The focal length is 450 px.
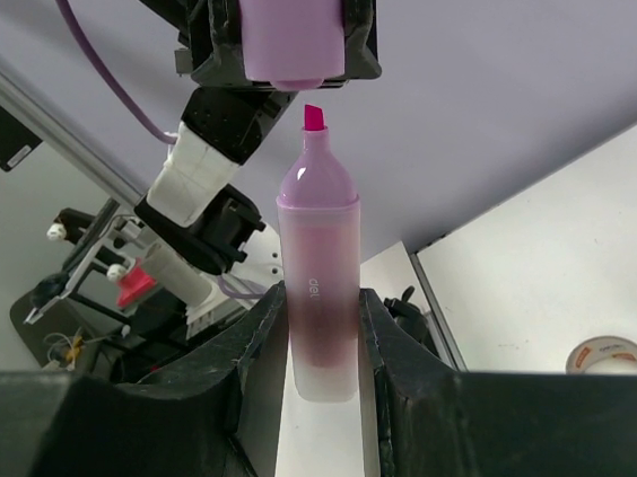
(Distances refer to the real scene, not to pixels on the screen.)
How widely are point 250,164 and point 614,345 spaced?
57.7 cm

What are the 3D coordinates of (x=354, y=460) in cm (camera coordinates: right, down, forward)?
(5.1, 31.6, 62.3)

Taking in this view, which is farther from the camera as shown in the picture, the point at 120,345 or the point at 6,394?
the point at 120,345

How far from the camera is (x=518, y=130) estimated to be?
0.749 metres

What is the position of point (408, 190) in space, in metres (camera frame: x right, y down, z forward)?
(0.163, -0.088, 0.798)

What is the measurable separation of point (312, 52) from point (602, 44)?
0.783 m

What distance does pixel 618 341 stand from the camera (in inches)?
18.96

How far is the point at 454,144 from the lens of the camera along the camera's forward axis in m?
0.755

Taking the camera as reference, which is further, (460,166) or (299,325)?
(460,166)

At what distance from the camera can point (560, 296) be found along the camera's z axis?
596 millimetres

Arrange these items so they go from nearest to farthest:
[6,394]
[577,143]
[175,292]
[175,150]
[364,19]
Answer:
[6,394] < [364,19] < [175,150] < [577,143] < [175,292]

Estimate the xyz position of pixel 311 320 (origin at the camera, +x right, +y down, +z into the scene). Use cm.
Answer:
(-0.2, 2.7, 14.3)

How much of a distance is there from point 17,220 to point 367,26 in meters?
2.601

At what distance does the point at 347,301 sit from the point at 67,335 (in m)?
2.805

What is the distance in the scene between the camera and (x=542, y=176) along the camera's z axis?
2.635 feet

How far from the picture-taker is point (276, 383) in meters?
0.114

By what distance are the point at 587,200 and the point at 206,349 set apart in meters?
0.737

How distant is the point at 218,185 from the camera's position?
0.408 meters

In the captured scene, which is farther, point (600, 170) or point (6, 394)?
point (600, 170)

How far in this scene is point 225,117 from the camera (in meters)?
0.319

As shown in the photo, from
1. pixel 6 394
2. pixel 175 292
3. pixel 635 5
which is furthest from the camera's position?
pixel 175 292

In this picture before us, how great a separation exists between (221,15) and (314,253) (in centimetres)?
6.6

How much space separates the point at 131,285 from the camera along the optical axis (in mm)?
1420
